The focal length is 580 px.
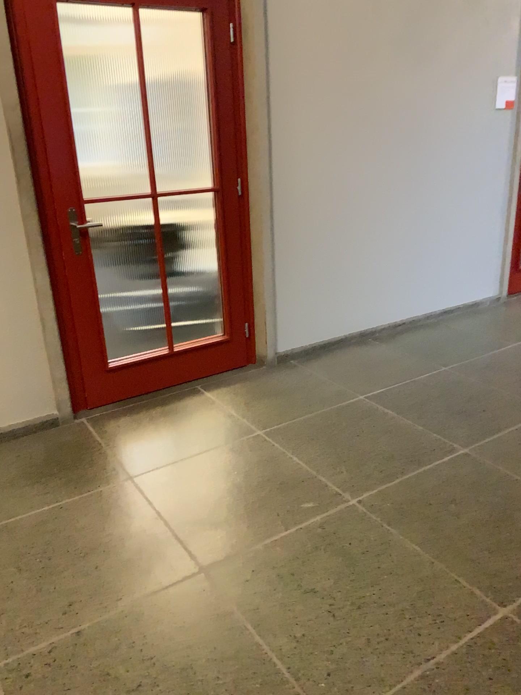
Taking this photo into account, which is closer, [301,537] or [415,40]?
[301,537]

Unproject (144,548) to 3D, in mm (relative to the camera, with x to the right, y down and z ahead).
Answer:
(-414, 748, 2070)

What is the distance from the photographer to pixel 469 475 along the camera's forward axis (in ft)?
7.95

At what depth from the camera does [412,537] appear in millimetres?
2076

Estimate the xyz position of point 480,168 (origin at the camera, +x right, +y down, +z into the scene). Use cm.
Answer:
(164, -127, 429)

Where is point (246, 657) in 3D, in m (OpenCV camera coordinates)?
(-0.04, 0.89, 1.63)

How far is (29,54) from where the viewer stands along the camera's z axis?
2.53 meters

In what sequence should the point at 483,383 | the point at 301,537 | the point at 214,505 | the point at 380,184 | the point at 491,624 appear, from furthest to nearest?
the point at 380,184 > the point at 483,383 > the point at 214,505 > the point at 301,537 > the point at 491,624

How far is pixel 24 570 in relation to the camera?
1985mm

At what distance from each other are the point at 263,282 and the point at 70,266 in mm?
1131

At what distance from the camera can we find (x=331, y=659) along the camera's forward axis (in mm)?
1614

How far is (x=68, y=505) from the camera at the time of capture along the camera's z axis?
2.33 metres

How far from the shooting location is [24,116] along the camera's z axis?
2.58 meters

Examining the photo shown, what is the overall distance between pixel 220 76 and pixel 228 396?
5.72 feet

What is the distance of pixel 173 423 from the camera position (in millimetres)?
2953

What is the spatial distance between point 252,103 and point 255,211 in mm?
584

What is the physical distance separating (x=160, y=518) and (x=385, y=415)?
4.28 feet

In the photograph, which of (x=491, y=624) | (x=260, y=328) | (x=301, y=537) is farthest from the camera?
(x=260, y=328)

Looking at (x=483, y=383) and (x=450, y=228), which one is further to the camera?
(x=450, y=228)

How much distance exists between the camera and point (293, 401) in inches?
124

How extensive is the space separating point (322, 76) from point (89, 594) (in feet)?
9.60

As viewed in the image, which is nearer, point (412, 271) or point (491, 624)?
point (491, 624)

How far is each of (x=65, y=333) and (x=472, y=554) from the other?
6.97 ft
